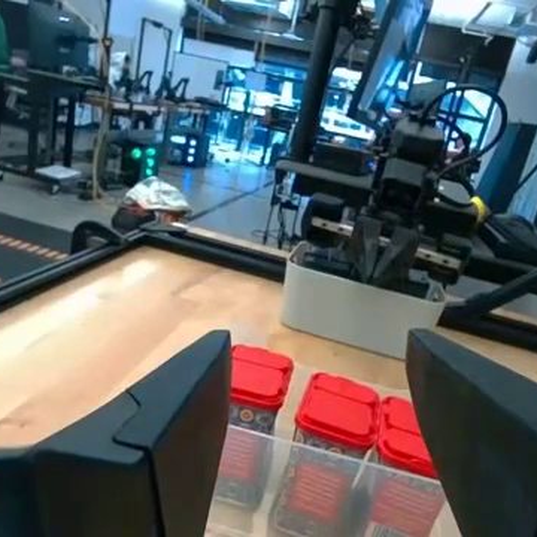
Along the camera's viewing axis, the red spice box at 336,416 is 28.7 centimetres out.
Relative to where the gripper currently aims, the red spice box at 336,416 lies 2.9 centimetres right and 12.3 centimetres down.
